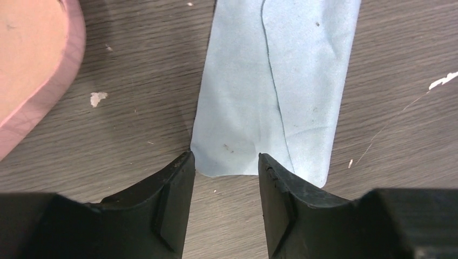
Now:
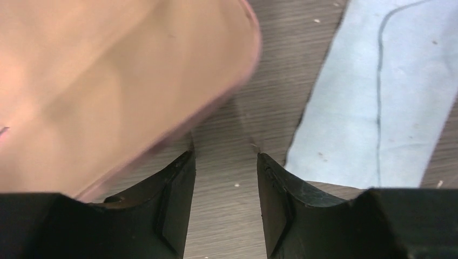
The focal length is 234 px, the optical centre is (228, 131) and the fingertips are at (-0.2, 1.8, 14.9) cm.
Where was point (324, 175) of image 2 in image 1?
[235, 166]
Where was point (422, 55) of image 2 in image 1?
[308, 37]
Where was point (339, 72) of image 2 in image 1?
[226, 58]
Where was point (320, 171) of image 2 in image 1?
[229, 163]
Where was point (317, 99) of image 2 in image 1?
[209, 88]
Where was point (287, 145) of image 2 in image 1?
[187, 139]
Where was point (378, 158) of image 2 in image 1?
[286, 144]
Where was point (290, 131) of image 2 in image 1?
[188, 125]
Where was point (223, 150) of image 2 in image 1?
[117, 151]
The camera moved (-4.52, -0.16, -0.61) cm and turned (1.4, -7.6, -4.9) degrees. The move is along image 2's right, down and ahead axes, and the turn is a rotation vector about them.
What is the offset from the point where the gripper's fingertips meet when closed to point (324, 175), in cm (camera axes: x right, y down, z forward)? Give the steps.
Match in image 1: (235, 166)
Lens distortion: small
Corrected for the turn = (235, 166) rotated by (-1.4, 7.6, 4.9) degrees = (263, 174)
Parallax in x = 263 - 324 = -61 px
Pixels from centre = 263 - 228 = 35 px
Depth = (focal length * move right - pixels from centre * move ahead) / parallax = (234 * (-4.52) - 35 * (-0.61)) / (-61) = (-1057.68 - (-21.35)) / (-61) = -1036.33 / (-61) = 17.0 cm
Right of the camera = (x - centre x) * depth / focal length = (324 - 228) * 17.0 / 234 = 7.0 cm
Down from the camera = (y - centre y) * depth / focal length = (175 - 131) * 17.0 / 234 = 3.2 cm
Offset = (right, down, depth) - fingertips = (7.0, 3.2, 17.0) - (-0.2, 1.8, 14.9) = (7.2, 1.4, 2.1) cm
Between the fingers? no
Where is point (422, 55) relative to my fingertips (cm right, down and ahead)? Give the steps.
Match in image 1: (308, 37)
Lens distortion: small
Corrected for the turn = (308, 37) rotated by (-1.4, 7.6, 4.9) degrees = (352, 47)
Parallax in x = 352 - 422 = -70 px
Pixels from centre = 352 - 228 = 124 px
Depth = (focal length * move right - pixels from centre * move ahead) / parallax = (234 * (-4.52) - 124 * (-0.61)) / (-70) = (-1057.68 - (-75.64)) / (-70) = -982.04 / (-70) = 14.0 cm
Right of the camera = (x - centre x) * depth / focal length = (422 - 228) * 14.0 / 234 = 11.6 cm
Down from the camera = (y - centre y) * depth / focal length = (55 - 131) * 14.0 / 234 = -4.5 cm
Offset = (right, down, depth) - fingertips = (11.6, -4.5, 14.0) - (-0.2, 1.8, 14.9) = (11.8, -6.3, -0.9) cm
Between the fingers? no
